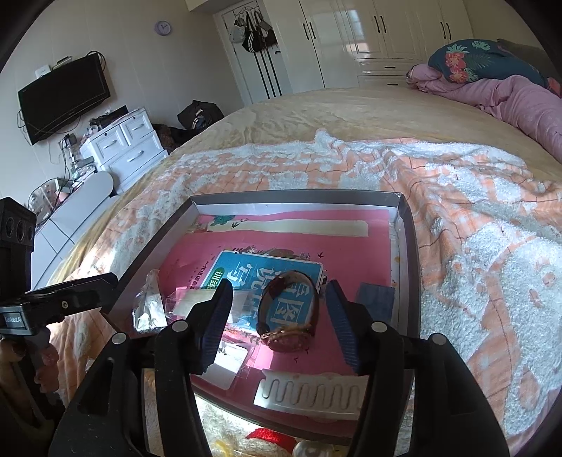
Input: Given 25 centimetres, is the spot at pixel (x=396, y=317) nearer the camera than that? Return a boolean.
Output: true
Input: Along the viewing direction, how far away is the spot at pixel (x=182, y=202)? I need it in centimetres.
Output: 39.1
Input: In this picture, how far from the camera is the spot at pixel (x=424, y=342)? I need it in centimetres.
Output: 6.3
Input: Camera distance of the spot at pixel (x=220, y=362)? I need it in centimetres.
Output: 14.8
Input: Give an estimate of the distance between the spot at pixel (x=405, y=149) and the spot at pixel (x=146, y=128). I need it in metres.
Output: 1.710
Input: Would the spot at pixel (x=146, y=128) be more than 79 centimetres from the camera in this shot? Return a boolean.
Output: true
